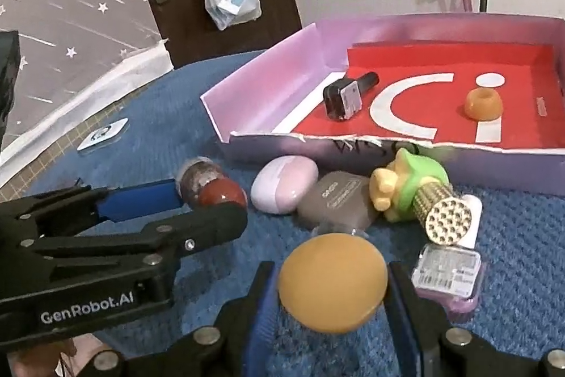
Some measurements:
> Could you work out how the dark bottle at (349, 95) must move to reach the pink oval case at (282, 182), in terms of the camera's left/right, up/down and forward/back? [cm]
left: 5.2, then down: 8.5, then back: 8.8
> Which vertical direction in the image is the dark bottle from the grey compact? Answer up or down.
up
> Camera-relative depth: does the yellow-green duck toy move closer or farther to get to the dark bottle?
farther
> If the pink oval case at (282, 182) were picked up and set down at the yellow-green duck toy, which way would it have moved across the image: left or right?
right
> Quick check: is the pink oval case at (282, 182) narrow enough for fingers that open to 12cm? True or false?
true
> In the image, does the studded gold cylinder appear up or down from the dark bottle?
down
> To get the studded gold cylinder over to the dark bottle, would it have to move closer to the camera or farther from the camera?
farther
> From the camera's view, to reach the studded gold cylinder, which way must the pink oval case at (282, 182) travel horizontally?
right
